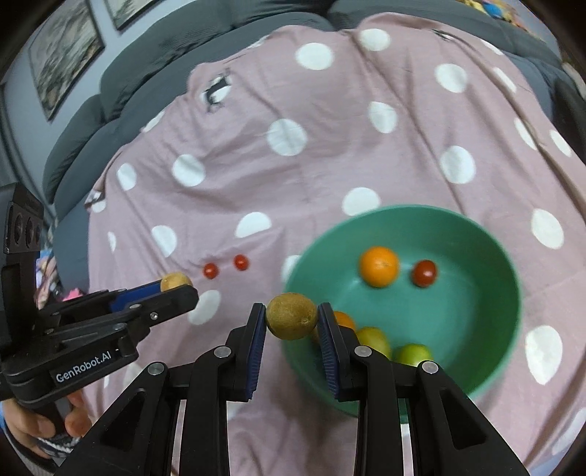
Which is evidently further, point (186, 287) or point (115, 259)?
point (115, 259)

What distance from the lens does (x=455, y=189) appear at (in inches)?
11.41

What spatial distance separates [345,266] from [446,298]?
0.123m

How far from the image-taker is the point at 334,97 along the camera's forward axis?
336 mm

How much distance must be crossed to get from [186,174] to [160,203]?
96mm

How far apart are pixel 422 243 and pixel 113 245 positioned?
59.6cm

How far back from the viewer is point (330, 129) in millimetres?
365

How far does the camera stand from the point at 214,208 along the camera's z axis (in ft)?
1.411

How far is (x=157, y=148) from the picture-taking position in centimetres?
37.8

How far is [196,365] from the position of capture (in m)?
0.068

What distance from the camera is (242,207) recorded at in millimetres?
430

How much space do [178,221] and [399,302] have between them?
42.8 cm

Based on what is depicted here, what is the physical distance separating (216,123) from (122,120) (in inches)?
18.08

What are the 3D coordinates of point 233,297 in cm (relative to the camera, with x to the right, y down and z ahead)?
(-9.1, 7.2, 33.7)

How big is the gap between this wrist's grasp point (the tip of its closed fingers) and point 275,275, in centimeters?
17.6

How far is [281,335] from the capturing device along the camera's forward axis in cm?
11.0

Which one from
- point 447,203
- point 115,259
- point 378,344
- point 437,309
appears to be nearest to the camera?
point 378,344

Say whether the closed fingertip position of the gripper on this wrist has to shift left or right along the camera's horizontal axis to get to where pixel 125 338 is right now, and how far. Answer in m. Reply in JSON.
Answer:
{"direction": "left", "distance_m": 0.073}

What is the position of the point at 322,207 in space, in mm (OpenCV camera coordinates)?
(57, -80, 410)

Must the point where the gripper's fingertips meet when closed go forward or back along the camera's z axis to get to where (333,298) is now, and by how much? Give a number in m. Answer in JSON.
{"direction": "forward", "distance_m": 0.119}

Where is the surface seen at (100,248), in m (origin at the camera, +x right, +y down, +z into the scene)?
(-0.513, -0.007, 0.445)

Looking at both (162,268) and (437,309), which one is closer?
(437,309)

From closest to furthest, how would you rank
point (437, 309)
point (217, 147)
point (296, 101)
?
point (437, 309), point (296, 101), point (217, 147)

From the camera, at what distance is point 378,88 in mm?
343

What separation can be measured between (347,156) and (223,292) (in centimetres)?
33.1

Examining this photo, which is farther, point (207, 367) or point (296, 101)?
point (296, 101)

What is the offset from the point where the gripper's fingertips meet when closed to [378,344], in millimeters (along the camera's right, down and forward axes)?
(72, 43, 41)
